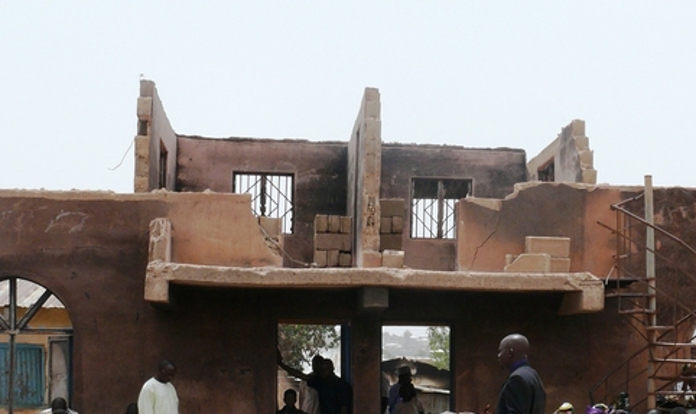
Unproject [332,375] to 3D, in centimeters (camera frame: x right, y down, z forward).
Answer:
(-19, 211, 1614)

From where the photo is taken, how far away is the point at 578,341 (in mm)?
16177

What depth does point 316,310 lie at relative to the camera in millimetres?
15802

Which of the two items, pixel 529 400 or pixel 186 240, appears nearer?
pixel 529 400

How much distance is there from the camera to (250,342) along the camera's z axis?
15818 mm

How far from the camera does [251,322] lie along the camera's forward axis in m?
15.8

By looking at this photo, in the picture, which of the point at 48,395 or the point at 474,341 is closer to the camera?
the point at 474,341

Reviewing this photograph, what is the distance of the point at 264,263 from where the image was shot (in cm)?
1599

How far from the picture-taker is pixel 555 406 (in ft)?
52.0

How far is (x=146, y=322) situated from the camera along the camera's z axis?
15767 mm

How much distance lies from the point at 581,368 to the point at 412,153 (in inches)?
352

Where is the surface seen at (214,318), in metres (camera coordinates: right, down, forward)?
(-1.62, 1.35, 15.79)

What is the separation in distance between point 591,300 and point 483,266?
1999 millimetres

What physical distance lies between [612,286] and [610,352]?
0.84 meters

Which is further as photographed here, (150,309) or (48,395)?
(48,395)

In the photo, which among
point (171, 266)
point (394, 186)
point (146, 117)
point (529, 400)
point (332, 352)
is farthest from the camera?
point (332, 352)

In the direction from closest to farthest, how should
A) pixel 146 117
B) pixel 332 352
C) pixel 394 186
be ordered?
pixel 146 117
pixel 394 186
pixel 332 352

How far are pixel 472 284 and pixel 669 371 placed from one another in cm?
344

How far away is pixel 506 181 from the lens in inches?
957

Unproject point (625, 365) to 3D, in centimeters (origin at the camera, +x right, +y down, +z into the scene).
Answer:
(350, 200, 1621)

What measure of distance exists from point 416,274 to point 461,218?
7.24 feet

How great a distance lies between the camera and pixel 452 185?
24.4m

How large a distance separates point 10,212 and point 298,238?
7.77m
